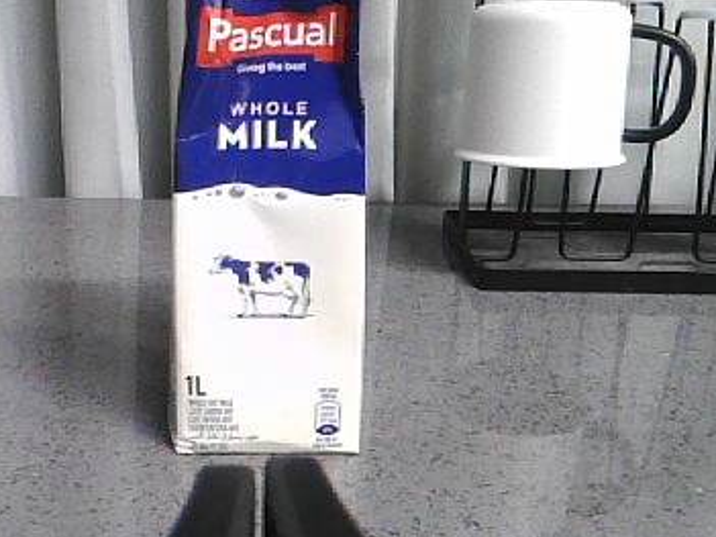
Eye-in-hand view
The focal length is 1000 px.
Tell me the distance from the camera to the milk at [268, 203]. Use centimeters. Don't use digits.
thirty-seven centimetres
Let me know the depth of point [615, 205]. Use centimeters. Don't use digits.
seventy-two centimetres
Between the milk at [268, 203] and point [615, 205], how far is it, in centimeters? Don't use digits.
forty-one centimetres
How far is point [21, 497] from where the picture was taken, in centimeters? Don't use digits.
thirty-six centimetres
